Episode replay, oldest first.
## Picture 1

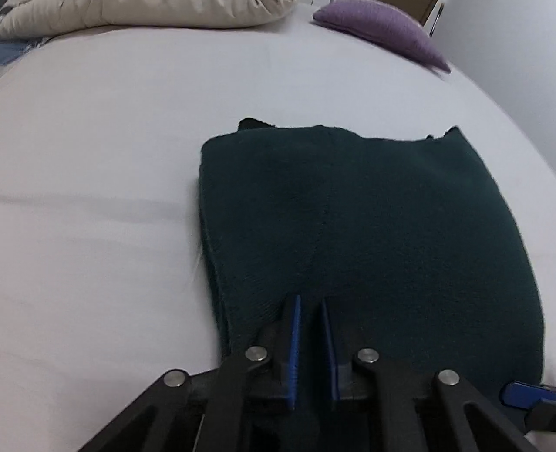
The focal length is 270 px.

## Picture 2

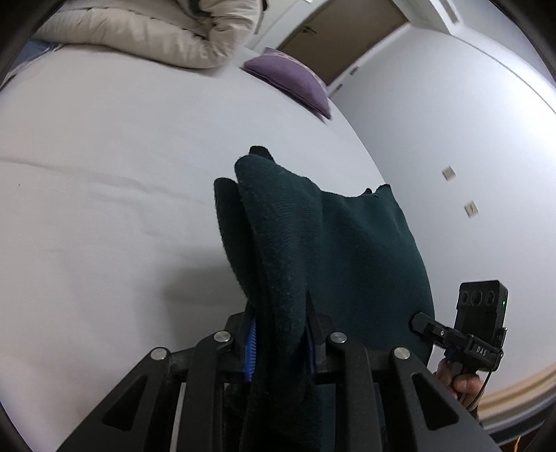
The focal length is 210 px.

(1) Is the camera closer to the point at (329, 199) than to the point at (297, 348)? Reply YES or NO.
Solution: NO
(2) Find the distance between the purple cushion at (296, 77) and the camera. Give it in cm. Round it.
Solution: 64
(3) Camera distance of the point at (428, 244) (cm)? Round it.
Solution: 127
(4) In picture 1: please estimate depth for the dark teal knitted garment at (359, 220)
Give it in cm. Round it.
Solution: 14
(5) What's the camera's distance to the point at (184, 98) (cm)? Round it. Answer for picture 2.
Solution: 34
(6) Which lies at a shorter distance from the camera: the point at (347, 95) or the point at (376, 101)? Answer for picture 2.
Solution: point at (376, 101)
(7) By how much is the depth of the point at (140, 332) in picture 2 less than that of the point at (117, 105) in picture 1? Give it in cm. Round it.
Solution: 5
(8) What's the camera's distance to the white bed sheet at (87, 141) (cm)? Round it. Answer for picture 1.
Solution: 17
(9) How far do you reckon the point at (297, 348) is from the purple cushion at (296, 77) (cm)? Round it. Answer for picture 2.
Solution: 87
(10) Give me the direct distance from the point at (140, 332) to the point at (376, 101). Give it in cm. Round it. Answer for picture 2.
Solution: 240
